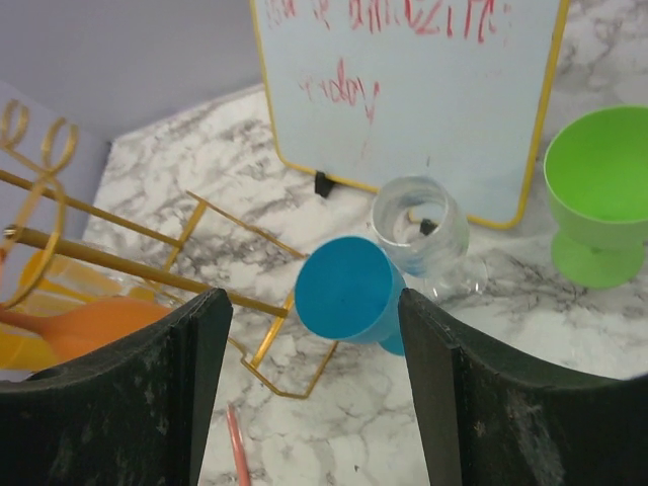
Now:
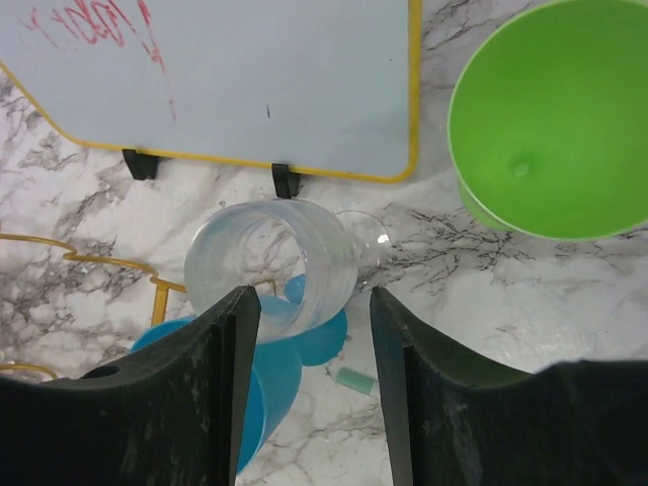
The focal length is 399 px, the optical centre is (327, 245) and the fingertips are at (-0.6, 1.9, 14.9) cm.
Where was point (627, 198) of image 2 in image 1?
out of view
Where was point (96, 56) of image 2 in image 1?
[332, 109]
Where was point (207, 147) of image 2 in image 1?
[374, 180]
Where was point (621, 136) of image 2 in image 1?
out of view
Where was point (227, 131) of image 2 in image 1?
[394, 170]
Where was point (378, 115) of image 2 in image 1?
[502, 174]
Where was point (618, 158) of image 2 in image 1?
out of view
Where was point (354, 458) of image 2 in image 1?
[410, 441]
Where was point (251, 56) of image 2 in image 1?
[431, 123]
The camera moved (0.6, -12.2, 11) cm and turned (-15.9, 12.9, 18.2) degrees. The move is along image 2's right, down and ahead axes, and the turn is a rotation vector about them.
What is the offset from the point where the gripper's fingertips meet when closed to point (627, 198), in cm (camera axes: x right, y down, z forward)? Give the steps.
In image 1: out of view, so can't triangulate
Depth ≈ 14.9 cm
Right of the camera ≈ 11.4 cm
Down from the camera ≈ -1.8 cm
From the fingertips = (right, down, depth) - fingertips = (11.4, -1.8, 14.9) - (-0.6, 1.9, 14.9) = (12.0, -3.7, 0.0) cm
Between the fingers? no
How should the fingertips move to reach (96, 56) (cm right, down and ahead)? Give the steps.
In image 1: (332, 109)
Lens distortion: small
With the camera's turn undone = (332, 109) rotated by (15.9, -12.9, -18.2) degrees = (164, -16)
Disparity in y = -16 - 56 = -72 px
Pixels from centre = -16 - 245 = -261 px
Depth = (focal length · move down - pixels from centre · move ahead) / disparity = (399 · (-12.2) - (-261) · 11) / (-72) = (-4867.8 - (-2871)) / (-72) = -1996.8 / (-72) = 27.7 cm
Right of the camera ≈ -16.2 cm
Down from the camera ≈ -13.5 cm
From the fingertips = (right, down, depth) - fingertips = (-16.2, -13.5, 27.7) - (-0.6, 1.9, 14.9) = (-15.6, -15.4, 12.8) cm
Between the fingers? no
